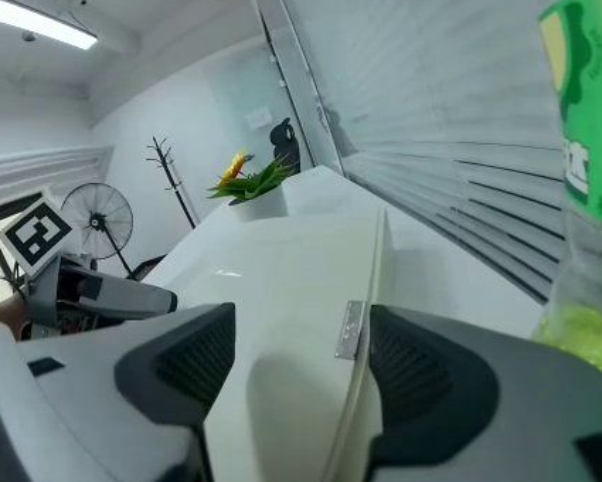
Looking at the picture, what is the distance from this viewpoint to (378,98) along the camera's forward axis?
0.980ft

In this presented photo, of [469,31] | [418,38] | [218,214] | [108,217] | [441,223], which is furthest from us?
[108,217]

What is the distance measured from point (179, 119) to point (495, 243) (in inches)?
117.83

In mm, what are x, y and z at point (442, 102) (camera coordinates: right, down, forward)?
(154, -142, 172)

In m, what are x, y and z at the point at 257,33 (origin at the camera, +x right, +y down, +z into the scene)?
(-0.540, -2.395, 1.767)

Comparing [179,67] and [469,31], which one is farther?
[179,67]

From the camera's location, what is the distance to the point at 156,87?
6.496 feet

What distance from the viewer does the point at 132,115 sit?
6.913 feet

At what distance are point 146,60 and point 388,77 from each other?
3.405m

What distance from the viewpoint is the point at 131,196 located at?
2541 mm

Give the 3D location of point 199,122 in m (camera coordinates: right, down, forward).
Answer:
(-1.247, -1.380, 2.173)

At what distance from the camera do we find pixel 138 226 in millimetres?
2716

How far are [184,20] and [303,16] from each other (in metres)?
2.911

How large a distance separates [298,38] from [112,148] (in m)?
3.249

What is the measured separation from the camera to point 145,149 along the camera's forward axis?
229.1 cm

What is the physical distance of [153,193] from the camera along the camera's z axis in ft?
8.300

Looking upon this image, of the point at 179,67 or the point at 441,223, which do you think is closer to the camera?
the point at 441,223

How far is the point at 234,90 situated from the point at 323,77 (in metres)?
2.139

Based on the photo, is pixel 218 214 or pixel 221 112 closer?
pixel 218 214

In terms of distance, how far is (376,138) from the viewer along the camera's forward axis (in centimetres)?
38.5

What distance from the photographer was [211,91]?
79.69 inches

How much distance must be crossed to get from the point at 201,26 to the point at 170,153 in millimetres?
1713

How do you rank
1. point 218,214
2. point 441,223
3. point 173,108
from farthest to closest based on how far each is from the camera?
point 173,108 > point 218,214 > point 441,223
